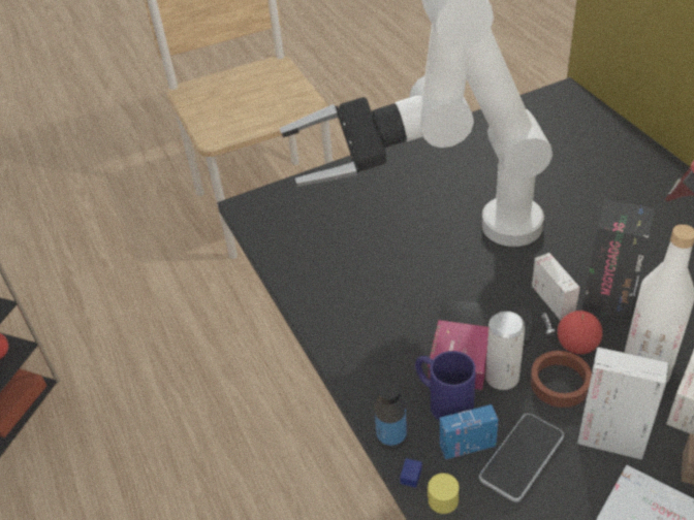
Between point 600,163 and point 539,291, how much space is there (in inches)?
16.02

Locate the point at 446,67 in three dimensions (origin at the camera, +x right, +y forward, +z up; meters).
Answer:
(0.155, 1.298, 0.300)

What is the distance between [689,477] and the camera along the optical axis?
46.11 inches

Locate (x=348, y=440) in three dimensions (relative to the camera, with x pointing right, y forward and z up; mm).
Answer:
(5, 2308, -496)

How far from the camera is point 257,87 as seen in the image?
2.777 m

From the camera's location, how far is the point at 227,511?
218.1cm

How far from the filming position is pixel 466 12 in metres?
1.214

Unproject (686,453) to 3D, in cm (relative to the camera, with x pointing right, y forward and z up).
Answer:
(48.7, 118.4, -27.8)

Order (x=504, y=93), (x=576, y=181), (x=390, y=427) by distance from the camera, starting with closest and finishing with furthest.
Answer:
(x=390, y=427)
(x=504, y=93)
(x=576, y=181)

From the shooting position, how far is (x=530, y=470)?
1207 millimetres

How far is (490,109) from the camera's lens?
1.367m

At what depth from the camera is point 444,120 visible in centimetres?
135.5

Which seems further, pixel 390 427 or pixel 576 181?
pixel 576 181

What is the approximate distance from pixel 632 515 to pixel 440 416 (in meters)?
0.308

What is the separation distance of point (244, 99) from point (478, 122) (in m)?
1.101

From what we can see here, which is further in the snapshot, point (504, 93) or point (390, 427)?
point (504, 93)

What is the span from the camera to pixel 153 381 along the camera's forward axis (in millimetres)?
2509

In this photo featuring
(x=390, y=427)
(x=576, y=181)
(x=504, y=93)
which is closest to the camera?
(x=390, y=427)

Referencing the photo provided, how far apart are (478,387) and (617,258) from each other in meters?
0.303

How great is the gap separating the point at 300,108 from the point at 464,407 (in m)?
1.610

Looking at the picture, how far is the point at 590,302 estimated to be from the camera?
1.414m

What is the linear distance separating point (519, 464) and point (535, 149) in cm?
53.0
